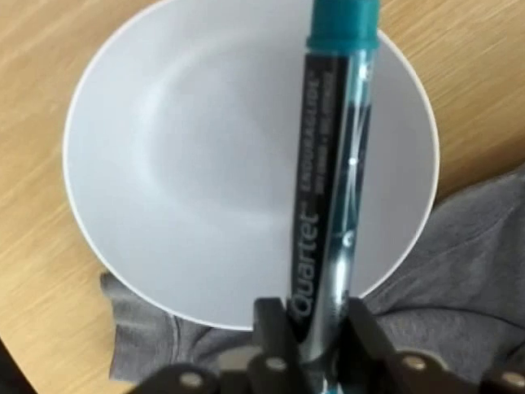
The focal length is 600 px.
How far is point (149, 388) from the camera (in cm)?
11.7
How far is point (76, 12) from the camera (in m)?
0.29
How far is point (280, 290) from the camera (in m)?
0.33
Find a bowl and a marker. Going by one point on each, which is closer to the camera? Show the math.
Bowl: at (194, 164), depth ≈ 32.8 cm
Marker: at (330, 156), depth ≈ 13.1 cm
Depths: 13.1 < 32.8
Closer to the camera: marker
